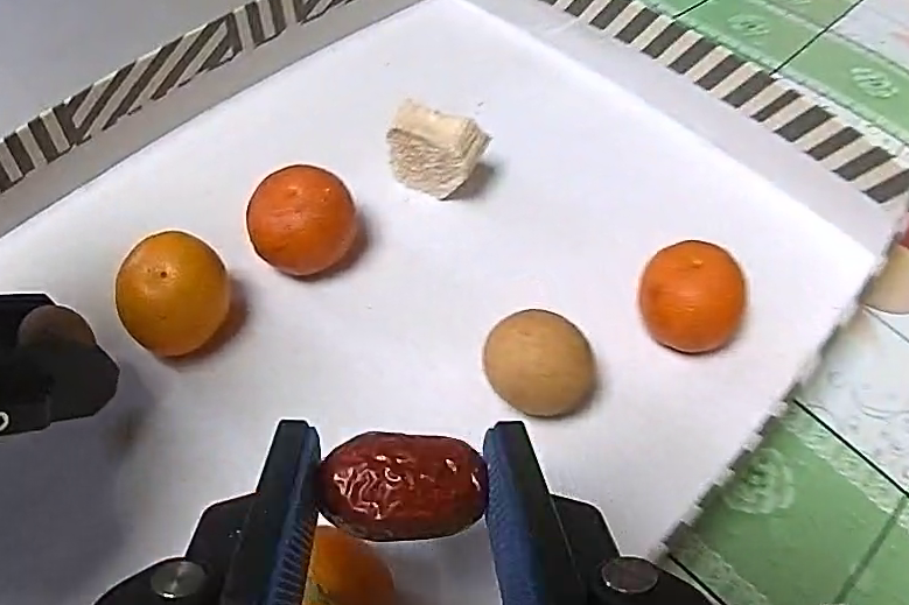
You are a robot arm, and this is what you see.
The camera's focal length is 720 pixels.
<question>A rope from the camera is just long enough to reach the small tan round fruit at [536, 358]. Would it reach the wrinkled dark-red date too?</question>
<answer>Yes</answer>
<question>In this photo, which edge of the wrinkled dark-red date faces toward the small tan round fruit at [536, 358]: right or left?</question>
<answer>Right</answer>
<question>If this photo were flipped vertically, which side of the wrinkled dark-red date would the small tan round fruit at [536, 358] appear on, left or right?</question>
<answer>Right</answer>
